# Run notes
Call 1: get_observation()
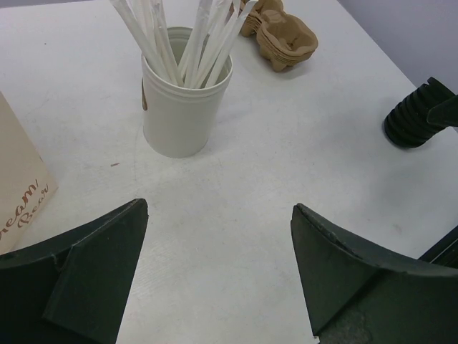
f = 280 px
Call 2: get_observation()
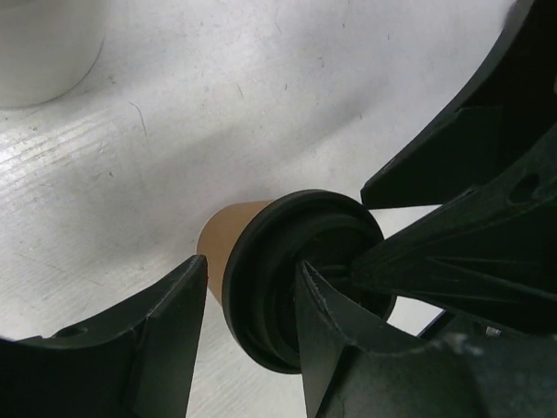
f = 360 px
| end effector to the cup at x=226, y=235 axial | 4 centimetres |
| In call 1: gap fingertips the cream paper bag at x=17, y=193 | 26 centimetres |
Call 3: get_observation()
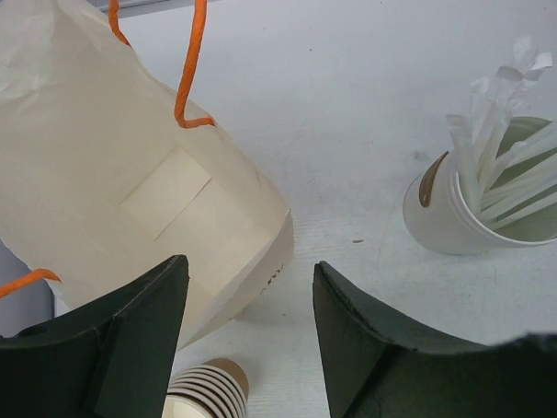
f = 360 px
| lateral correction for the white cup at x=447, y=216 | Right 17 centimetres |
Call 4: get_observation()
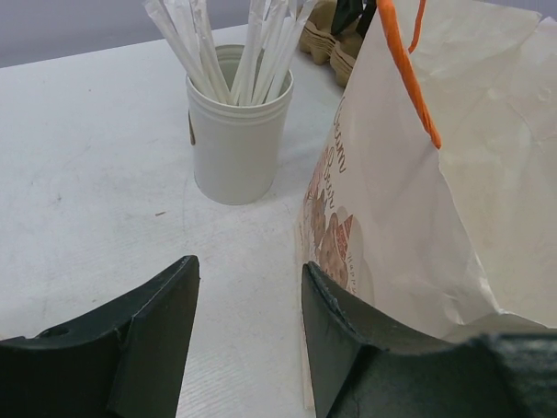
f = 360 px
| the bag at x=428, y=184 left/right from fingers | Right 7 centimetres |
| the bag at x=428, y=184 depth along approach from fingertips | 3 centimetres |
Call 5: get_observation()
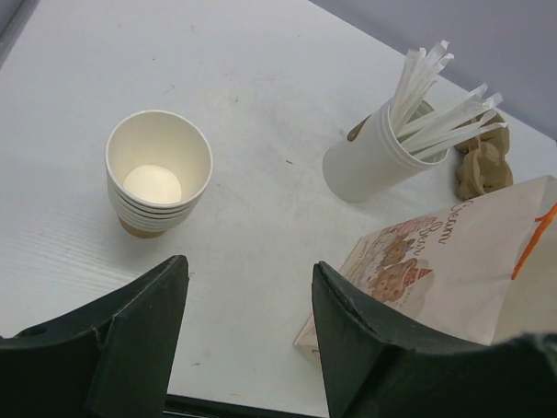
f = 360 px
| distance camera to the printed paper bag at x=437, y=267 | 34 centimetres |
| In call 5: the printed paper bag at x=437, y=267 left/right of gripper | Right |
